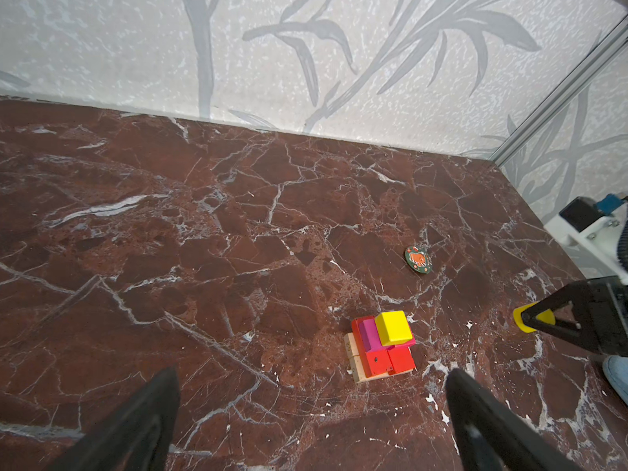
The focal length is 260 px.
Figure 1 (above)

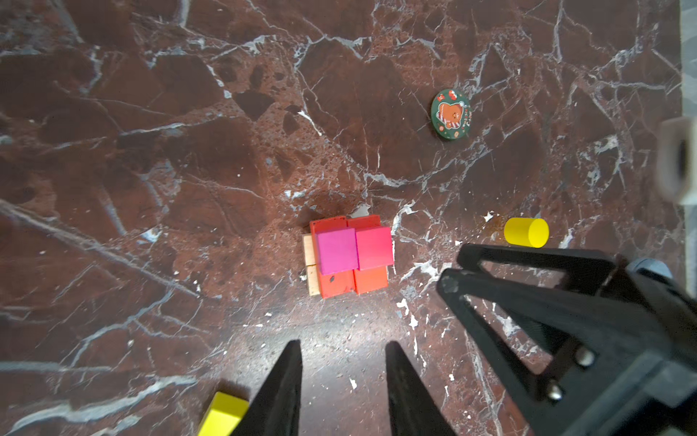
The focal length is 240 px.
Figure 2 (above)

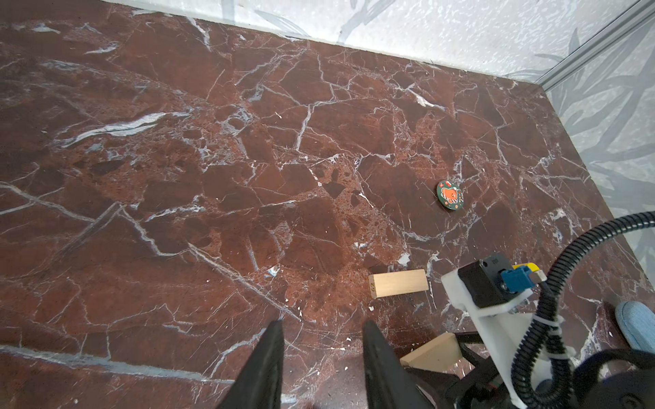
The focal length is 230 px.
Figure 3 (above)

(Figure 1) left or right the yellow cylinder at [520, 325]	right
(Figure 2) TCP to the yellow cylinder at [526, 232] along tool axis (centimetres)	17
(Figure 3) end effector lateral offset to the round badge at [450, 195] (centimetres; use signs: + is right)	+20
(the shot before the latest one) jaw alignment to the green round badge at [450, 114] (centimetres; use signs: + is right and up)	[+11, +6]
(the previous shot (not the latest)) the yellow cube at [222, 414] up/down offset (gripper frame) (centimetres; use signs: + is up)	-13
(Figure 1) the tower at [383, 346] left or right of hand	right
